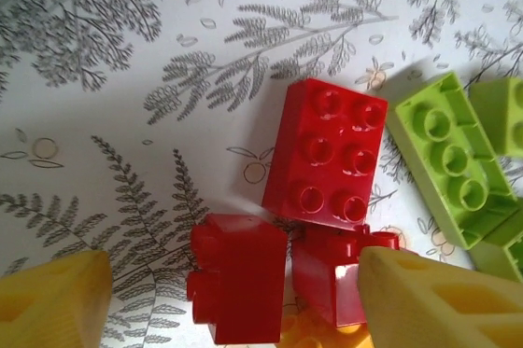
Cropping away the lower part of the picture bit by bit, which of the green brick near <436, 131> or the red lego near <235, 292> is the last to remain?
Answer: The green brick
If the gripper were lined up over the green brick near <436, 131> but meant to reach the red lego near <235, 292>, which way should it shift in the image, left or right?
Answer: Left
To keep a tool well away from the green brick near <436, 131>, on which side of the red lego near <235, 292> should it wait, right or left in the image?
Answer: Left
